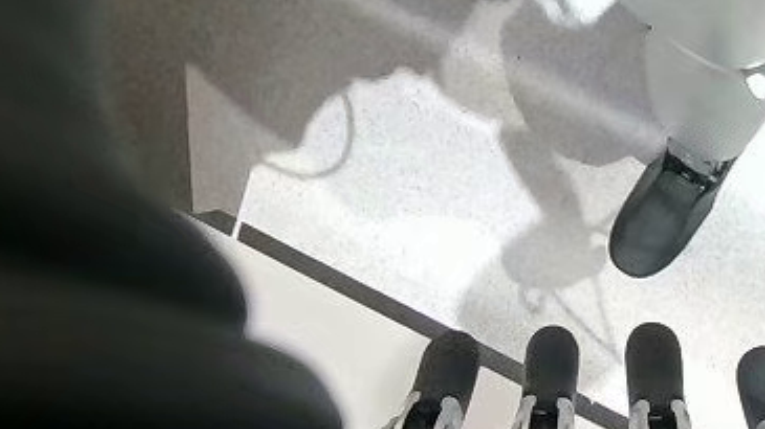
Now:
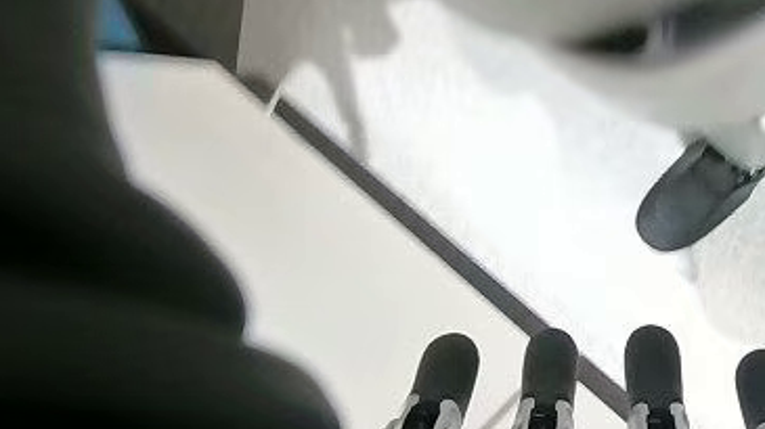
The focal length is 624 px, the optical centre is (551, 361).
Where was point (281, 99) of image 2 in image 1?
[244, 223]
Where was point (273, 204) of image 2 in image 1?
[260, 316]
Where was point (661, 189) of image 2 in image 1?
[628, 213]
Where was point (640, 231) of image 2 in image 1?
[615, 259]
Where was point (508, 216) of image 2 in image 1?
[489, 282]
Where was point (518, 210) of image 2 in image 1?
[498, 273]
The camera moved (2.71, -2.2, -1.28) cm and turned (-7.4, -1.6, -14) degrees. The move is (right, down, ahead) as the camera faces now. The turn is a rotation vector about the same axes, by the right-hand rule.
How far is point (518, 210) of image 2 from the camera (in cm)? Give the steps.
Same point in image 1: (498, 273)
Lens distortion: small
With the camera's turn undone = (498, 273) rotated by (7.4, 1.6, 14) degrees = (548, 181)
Shift in x = 548 − 518 = 30 px
Pixels from centre = 548 − 551 = -3 px
Depth = (focal length × move right − pixels from centre × move ahead) / shift = (624 × 2.71 − (-3) × (-1.28)) / 30 = (1691.04 − 3.84) / 30 = 1687.2 / 30 = 56.2 cm
